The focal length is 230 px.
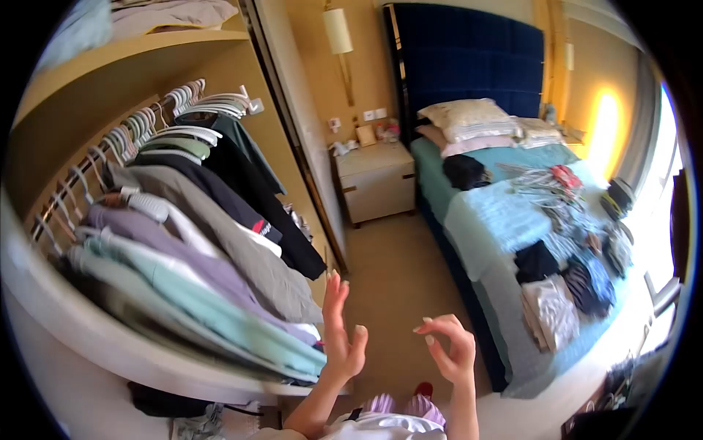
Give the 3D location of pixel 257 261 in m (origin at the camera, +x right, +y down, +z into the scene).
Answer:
(-0.164, 0.069, 0.412)

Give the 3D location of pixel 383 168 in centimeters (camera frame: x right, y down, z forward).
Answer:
(32.4, -44.2, 171.0)

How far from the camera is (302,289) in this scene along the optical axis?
60.7 cm

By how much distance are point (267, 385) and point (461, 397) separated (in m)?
0.347

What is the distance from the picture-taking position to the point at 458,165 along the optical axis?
4.270 feet

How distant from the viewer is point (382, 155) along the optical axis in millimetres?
1786

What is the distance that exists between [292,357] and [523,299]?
2.987ft

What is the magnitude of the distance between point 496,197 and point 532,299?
0.669 meters

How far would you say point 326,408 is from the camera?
0.303m

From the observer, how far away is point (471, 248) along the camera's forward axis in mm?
1067

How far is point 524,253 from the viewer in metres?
0.826

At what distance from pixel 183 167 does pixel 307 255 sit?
59.4 cm

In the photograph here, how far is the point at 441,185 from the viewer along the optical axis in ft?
4.350

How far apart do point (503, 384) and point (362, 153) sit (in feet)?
6.225

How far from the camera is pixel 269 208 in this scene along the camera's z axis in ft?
2.402

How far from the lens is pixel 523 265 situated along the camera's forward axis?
0.770 meters

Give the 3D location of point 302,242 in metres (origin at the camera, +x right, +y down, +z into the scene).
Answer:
(-0.146, 0.060, 0.822)

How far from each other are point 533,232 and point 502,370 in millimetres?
734
